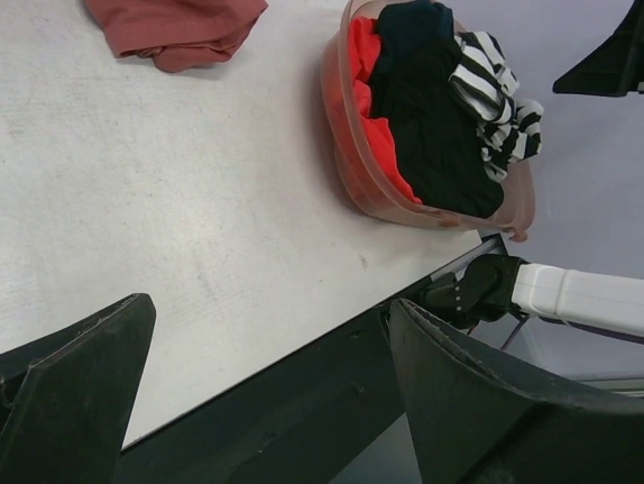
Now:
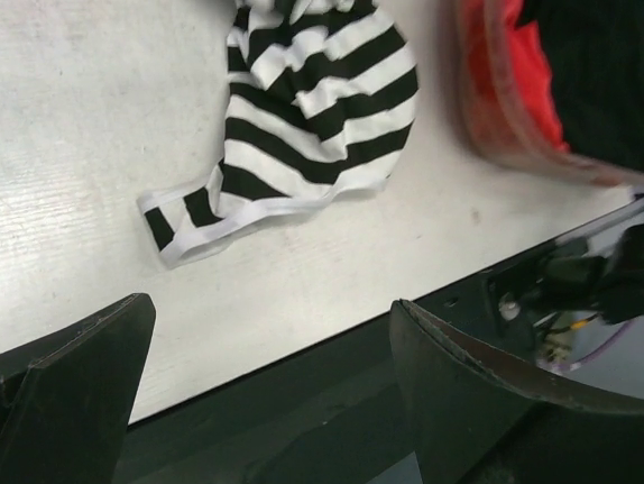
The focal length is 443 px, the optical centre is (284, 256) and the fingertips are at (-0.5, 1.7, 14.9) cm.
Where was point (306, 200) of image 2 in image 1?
[224, 256]
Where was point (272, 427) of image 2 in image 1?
[214, 460]
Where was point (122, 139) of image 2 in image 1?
[60, 214]
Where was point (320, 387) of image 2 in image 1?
[254, 419]
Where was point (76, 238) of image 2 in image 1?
[22, 301]
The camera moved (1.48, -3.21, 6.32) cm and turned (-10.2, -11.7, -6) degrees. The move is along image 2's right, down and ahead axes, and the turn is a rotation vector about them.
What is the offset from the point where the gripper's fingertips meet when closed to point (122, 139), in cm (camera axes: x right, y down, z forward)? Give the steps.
In image 1: (60, 214)
Lens distortion: small
Corrected for the turn = (60, 214) rotated by (10.2, 11.7, 6) degrees = (168, 120)
Disparity in x = 168 - 122 = 46 px
Pixels from centre = 168 - 284 = -116 px
Depth = (focal length · move right - pixels from centre · move ahead) / disparity = (443 · 1.48 - (-116) · 6.32) / 46 = (655.64 - (-733.12)) / 46 = 1388.76 / 46 = 30.2 cm
Right of the camera = (x - centre x) · depth / focal length = (122 - 284) · 30.2 / 443 = -11.0 cm
Down from the camera = (y - centre y) · depth / focal length = (139 - 256) · 30.2 / 443 = -8.0 cm
From the fingertips = (right, down, depth) - fingertips = (-11.0, -8.0, 30.2) - (-0.5, 1.7, 14.9) = (-10.5, -9.7, 15.3) cm
If I closed now, would that point be between the fingertips? no
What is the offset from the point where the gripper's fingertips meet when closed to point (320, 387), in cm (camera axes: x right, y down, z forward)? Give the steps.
In image 1: (254, 419)
Lens distortion: small
Corrected for the turn = (254, 419) rotated by (10.2, 11.7, 6) degrees = (332, 335)
Disparity in y = 335 - 387 = -52 px
Pixels from centre = 335 - 256 = 79 px
Depth = (focal length · move down - pixels from centre · move ahead) / disparity = (443 · (-3.21) - 79 · 6.32) / (-52) = (-1422.03 - 499.28) / (-52) = -1921.31 / (-52) = 36.9 cm
Right of the camera = (x - centre x) · depth / focal length = (320 - 284) · 36.9 / 443 = 3.0 cm
Down from the camera = (y - centre y) · depth / focal length = (387 - 256) · 36.9 / 443 = 10.9 cm
From the fingertips = (right, down, depth) - fingertips = (3.0, 10.9, 36.9) - (-0.5, 1.7, 14.9) = (3.5, 9.2, 22.0) cm
If I closed now, would that point be between the fingertips? no
